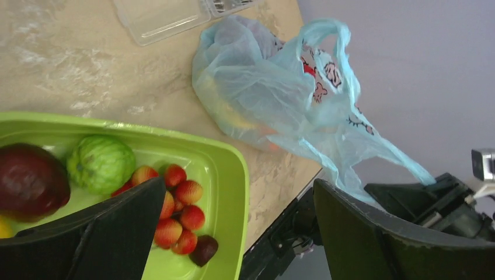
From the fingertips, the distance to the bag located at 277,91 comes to 22.3 centimeters.
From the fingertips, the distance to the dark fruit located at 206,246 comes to 30.9 centimeters.
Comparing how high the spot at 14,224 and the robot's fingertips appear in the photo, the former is lower.
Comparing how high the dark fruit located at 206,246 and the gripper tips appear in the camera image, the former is lower.
